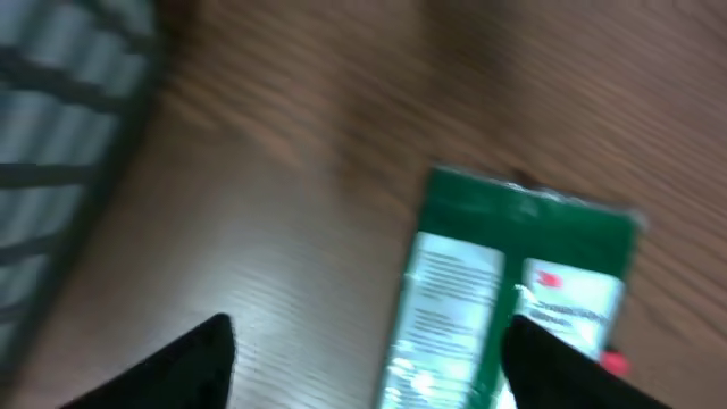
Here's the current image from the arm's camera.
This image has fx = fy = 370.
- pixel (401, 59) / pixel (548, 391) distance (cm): 20
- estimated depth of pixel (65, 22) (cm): 12
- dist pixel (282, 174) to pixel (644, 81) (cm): 25
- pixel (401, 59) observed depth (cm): 23
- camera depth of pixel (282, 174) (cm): 23
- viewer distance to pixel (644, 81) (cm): 24
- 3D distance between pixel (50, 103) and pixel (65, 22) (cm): 3
